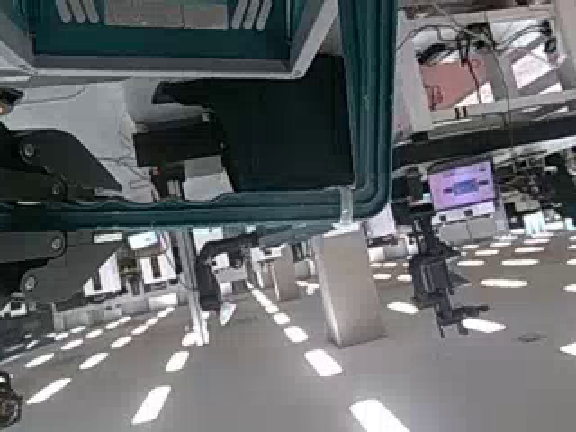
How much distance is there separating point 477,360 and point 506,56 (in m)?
2.89

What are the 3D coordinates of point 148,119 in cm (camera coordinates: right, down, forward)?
(-93.7, -64.8, 260.7)

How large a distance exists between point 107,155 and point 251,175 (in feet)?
4.58

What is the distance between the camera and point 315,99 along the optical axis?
230.9 centimetres

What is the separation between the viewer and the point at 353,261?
16.810ft

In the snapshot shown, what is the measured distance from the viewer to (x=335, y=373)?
166.89 inches

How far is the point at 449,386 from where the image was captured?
3.48m

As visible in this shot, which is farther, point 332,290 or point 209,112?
point 332,290

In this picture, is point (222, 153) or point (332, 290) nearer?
point (222, 153)

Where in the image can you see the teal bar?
(368, 99)

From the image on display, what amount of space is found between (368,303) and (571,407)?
8.177 feet

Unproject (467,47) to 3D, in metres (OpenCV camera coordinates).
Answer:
(0.911, -0.859, 2.006)

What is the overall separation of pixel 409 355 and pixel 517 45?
10.632ft

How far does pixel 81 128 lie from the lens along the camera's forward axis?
2.54m

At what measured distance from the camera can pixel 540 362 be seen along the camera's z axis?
11.499 ft

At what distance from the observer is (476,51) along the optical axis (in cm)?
207.7

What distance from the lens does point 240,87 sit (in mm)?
2223

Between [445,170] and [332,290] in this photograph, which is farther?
[332,290]
